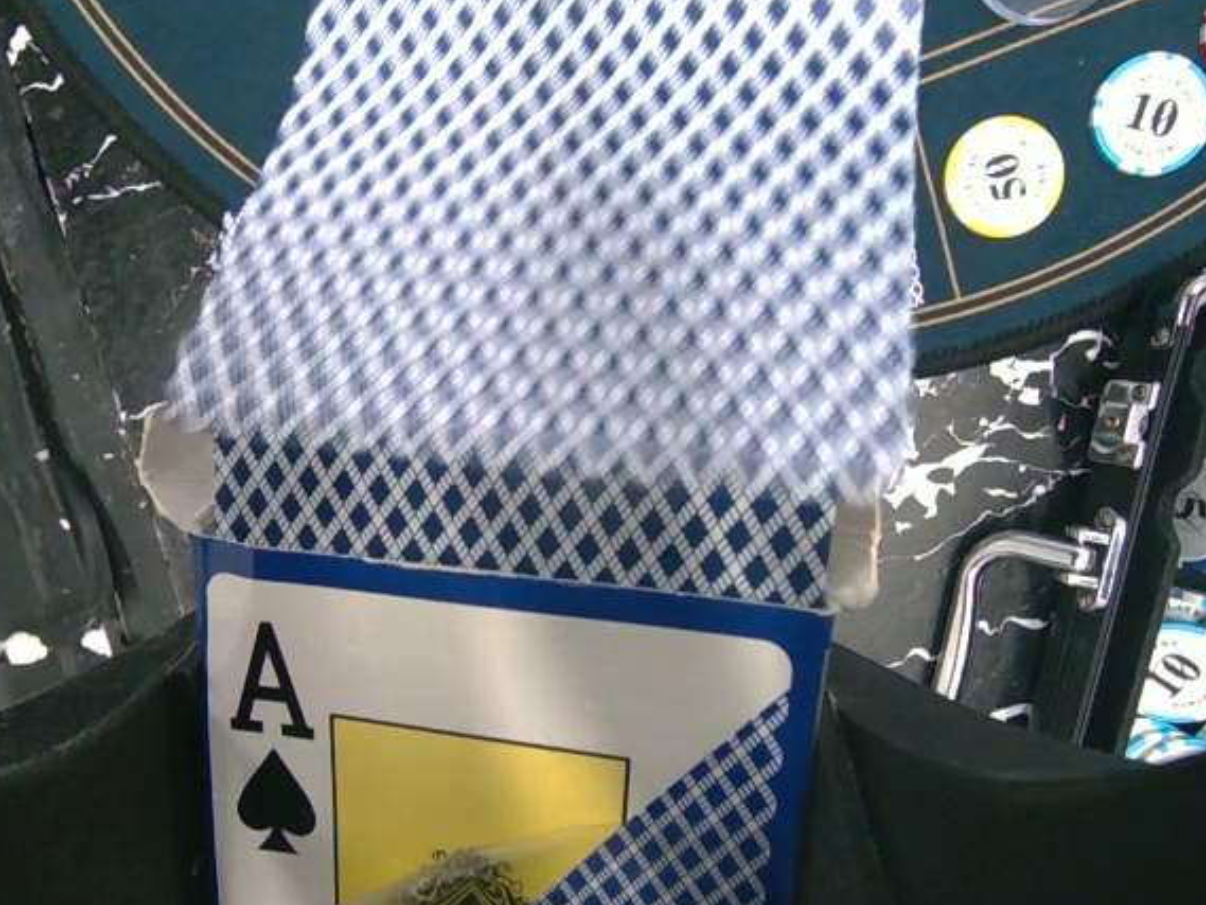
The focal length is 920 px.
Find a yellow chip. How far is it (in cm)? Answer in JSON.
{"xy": [1003, 174], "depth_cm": 30.9}
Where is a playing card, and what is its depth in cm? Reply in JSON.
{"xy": [458, 717], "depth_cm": 9.0}
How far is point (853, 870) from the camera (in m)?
0.077
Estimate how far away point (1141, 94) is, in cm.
30.5
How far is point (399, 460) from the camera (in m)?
0.087
